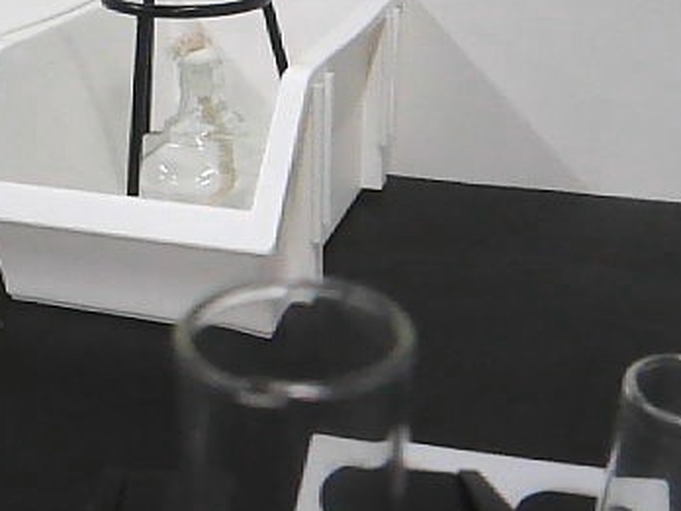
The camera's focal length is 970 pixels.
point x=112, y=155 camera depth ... 539 mm
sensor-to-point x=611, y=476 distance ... 133 mm
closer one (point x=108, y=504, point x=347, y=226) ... point x=108, y=504
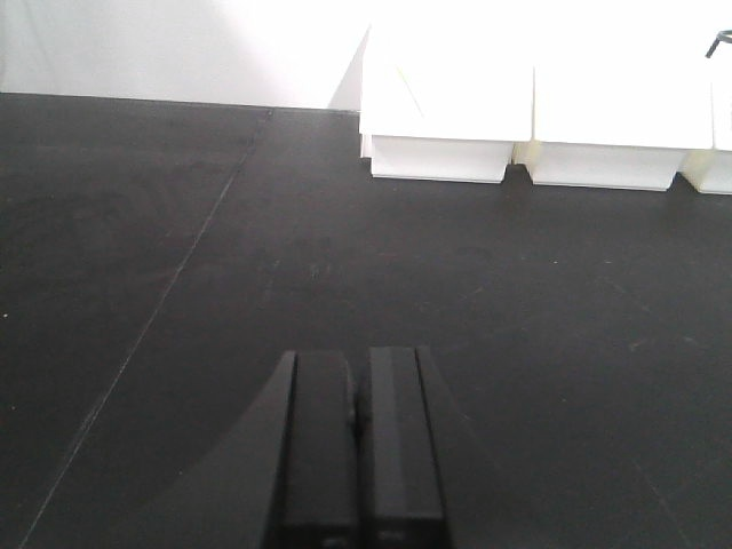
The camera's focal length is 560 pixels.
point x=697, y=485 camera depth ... 275 mm
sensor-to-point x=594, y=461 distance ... 284 mm
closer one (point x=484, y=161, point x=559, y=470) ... point x=559, y=470
